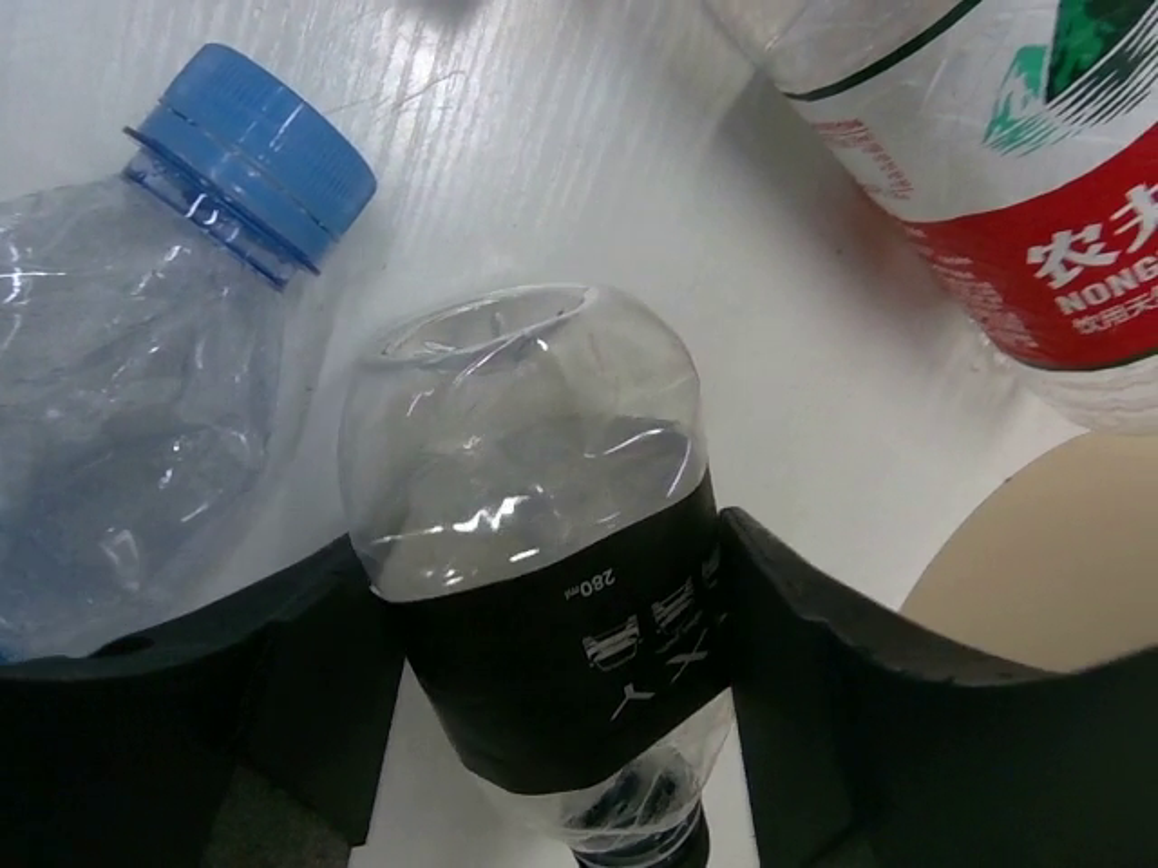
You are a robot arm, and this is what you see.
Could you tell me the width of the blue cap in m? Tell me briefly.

Looks like 0.018 meters.

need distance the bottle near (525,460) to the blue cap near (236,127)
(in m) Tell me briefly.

The distance is about 0.063 meters.

